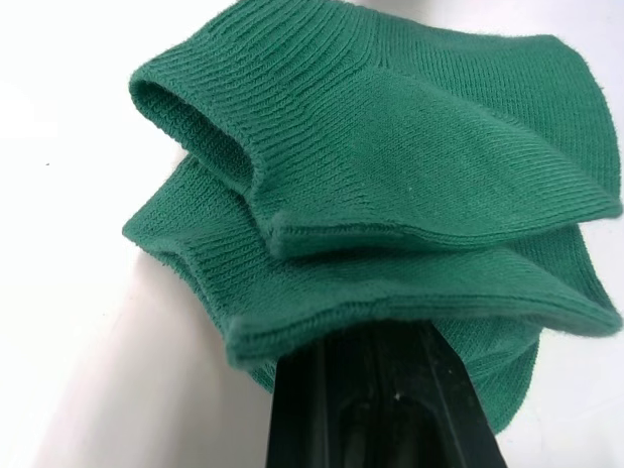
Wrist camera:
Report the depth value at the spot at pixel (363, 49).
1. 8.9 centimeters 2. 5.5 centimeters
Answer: 1. 8.9 centimeters
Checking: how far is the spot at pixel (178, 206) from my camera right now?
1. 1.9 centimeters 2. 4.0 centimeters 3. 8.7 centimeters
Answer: 3. 8.7 centimeters
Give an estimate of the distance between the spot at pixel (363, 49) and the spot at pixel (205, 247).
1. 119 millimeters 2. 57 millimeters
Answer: 2. 57 millimeters
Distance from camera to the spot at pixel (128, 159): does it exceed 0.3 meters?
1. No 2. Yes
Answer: 1. No
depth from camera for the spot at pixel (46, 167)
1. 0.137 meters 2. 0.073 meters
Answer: 1. 0.137 meters
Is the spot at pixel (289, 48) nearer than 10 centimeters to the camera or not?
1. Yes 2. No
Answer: 1. Yes
